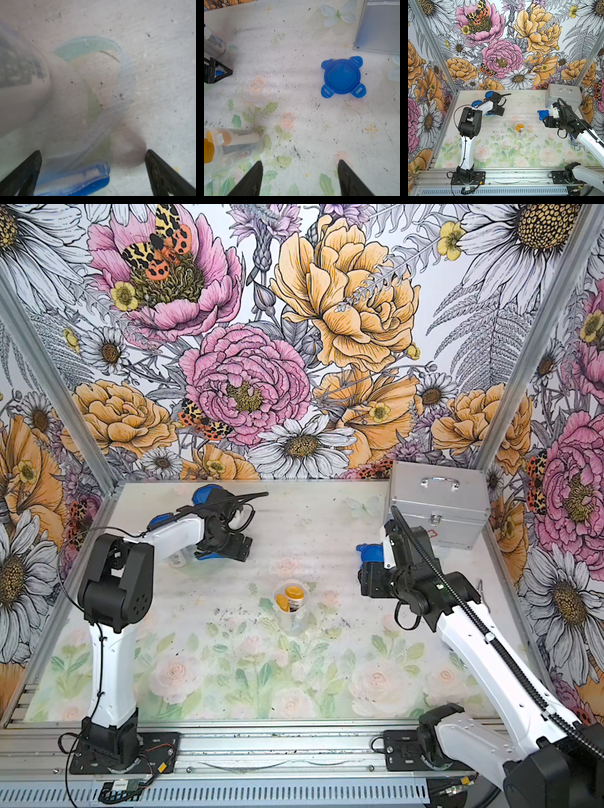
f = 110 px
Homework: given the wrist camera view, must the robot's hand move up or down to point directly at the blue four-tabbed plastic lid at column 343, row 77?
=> Up.
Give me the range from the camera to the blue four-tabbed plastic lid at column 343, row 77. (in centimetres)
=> 27.4 cm.
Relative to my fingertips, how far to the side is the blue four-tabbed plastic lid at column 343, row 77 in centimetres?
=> Right by 10.8 cm.
